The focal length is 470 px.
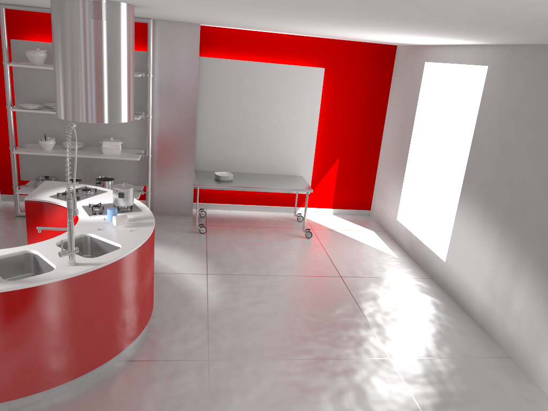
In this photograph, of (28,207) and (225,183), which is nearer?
(28,207)

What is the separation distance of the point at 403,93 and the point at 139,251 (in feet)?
14.8

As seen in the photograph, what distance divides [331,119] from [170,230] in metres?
2.85

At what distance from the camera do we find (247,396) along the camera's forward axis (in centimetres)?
337

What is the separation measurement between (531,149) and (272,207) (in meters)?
4.02

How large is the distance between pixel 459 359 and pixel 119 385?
9.04ft

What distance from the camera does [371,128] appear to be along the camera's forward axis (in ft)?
23.5

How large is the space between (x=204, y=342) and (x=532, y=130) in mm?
3263

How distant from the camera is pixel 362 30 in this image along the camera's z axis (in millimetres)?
4310

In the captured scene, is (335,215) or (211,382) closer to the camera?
(211,382)

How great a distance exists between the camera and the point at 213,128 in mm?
6534

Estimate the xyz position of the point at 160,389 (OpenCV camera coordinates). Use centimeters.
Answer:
(-80, 130, 335)

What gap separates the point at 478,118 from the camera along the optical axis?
4.76m

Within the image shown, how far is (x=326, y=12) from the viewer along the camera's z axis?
2960 millimetres

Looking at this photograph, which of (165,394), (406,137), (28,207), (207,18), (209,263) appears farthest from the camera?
(406,137)

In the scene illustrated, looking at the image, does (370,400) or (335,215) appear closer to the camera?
(370,400)

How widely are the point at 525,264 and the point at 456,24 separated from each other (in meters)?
2.15

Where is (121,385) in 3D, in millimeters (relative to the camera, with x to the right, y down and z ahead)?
(-1082, 1271, 3360)

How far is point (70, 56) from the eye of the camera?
3.72m

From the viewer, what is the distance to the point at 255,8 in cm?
316

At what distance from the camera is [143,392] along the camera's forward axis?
3.31 metres

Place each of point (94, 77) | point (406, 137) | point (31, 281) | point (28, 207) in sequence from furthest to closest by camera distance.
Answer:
point (406, 137)
point (28, 207)
point (94, 77)
point (31, 281)

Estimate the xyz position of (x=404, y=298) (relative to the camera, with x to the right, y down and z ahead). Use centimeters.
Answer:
(138, 98, 501)
